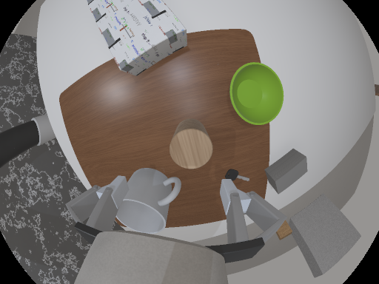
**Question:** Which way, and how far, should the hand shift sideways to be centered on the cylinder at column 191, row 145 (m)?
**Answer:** right: 0.018 meters

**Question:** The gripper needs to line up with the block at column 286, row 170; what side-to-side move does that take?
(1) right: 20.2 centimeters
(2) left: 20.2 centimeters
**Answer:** 1

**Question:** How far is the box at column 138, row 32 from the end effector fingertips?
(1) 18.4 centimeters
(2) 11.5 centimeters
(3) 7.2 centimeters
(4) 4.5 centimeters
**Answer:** 1

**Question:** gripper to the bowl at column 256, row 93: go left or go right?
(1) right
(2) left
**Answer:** 1

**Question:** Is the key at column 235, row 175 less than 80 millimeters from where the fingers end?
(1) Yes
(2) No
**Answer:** 2

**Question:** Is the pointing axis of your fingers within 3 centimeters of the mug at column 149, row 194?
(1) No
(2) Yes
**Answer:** 1

